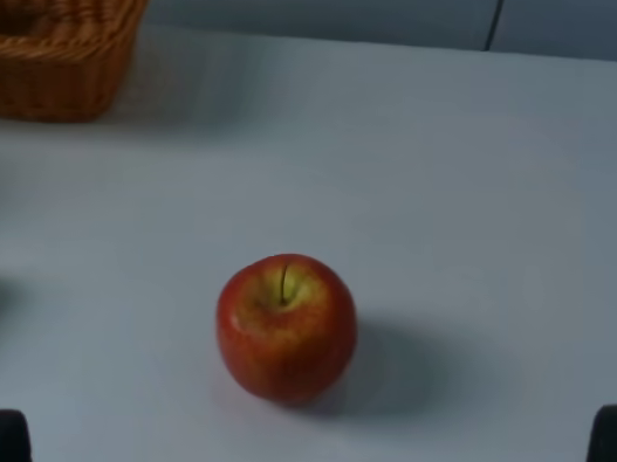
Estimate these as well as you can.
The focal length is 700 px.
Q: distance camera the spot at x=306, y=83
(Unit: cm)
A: about 61.8 cm
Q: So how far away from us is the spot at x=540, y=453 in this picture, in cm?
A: about 39.5 cm
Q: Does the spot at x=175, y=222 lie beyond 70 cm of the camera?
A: no
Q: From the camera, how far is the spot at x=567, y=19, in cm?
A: about 69.9 cm
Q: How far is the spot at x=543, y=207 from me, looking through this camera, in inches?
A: about 20.7 in
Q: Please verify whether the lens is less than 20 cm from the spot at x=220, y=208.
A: no
